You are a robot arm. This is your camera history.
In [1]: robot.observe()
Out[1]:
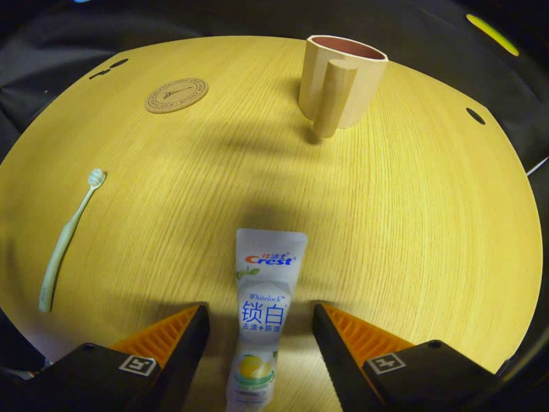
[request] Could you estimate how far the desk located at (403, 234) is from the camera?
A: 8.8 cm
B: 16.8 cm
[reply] B
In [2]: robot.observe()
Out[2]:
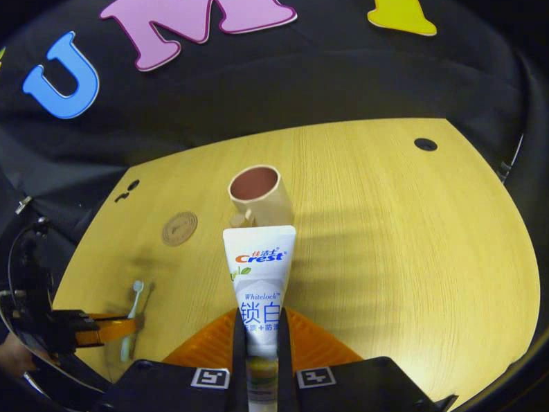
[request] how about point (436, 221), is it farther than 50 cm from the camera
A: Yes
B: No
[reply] B
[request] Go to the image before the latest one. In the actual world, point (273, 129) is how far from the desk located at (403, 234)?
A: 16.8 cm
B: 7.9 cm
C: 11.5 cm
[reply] A
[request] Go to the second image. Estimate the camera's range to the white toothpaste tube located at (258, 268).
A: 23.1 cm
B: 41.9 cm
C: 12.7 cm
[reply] C
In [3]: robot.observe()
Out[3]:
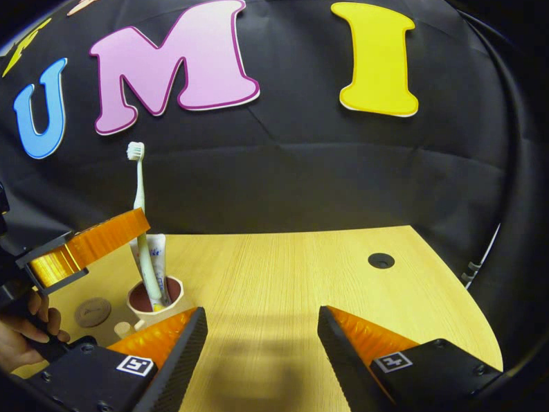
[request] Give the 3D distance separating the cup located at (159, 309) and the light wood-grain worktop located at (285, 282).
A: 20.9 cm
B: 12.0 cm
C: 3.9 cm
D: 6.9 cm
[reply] A
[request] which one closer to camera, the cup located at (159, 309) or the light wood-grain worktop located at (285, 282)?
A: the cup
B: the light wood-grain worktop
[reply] A
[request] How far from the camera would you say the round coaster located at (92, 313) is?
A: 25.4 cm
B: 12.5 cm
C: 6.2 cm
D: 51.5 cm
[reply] A
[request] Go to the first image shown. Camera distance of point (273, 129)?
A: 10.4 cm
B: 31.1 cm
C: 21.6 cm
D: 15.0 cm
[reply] C
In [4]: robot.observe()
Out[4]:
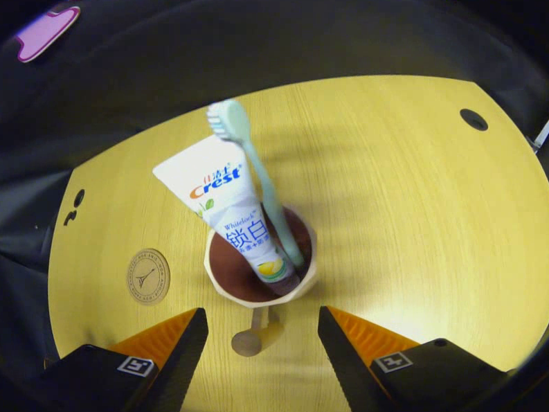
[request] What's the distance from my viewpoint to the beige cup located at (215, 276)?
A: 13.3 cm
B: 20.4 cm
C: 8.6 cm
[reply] A
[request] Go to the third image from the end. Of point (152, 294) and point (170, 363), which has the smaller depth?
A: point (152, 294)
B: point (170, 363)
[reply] B
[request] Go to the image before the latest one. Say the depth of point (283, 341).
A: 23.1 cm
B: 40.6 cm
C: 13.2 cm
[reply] A
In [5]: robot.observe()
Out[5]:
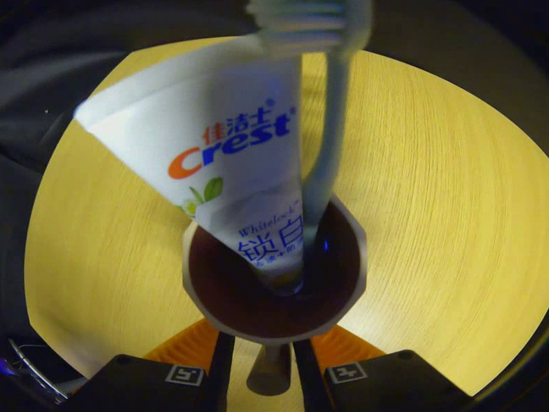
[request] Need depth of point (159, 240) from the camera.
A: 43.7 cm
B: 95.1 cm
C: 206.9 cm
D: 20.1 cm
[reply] D
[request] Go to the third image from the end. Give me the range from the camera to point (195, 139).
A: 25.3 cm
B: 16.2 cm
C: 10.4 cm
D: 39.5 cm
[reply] D
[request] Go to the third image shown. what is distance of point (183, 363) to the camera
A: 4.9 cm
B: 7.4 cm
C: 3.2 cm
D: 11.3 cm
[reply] B
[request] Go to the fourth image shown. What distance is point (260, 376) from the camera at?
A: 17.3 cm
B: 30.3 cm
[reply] A
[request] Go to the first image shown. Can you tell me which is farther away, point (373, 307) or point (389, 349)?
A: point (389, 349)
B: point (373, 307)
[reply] B
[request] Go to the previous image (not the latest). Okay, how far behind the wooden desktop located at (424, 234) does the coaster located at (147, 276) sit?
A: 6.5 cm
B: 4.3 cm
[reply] A
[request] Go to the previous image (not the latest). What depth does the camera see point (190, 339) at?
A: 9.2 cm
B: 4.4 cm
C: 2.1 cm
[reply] A
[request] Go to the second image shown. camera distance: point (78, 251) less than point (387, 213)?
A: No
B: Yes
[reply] A
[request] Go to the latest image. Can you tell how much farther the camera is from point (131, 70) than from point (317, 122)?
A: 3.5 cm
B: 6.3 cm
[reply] B
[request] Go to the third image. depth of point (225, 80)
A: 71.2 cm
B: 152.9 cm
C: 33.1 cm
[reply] C
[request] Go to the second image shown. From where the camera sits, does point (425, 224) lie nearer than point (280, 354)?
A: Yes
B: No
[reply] B
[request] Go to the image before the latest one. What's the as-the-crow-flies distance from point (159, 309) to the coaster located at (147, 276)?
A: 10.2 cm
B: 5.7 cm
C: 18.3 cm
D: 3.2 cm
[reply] B
